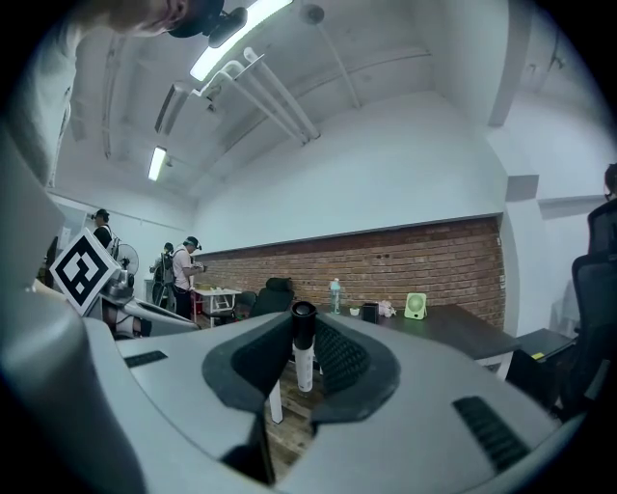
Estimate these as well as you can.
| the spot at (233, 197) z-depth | 2.571m. |
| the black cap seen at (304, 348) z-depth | 0.106m. |
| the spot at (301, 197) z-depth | 1.656m. |
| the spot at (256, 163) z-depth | 2.361m. |
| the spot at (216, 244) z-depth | 2.634m. |
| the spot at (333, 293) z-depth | 1.098m. |
